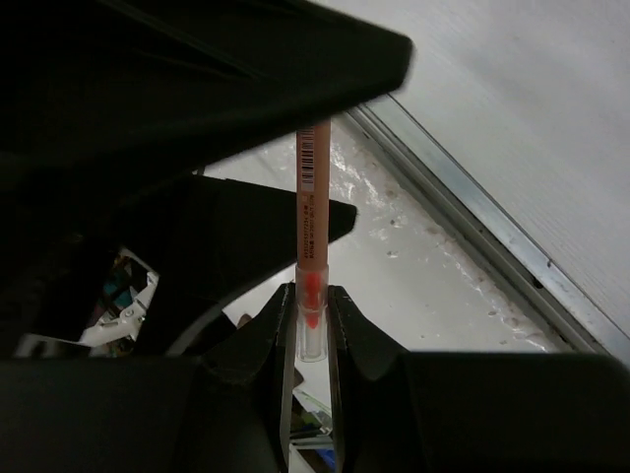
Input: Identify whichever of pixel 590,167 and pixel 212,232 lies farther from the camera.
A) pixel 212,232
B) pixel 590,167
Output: B
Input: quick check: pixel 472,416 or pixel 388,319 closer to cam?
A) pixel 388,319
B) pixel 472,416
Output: B
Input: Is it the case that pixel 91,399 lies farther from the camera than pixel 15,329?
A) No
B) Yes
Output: A
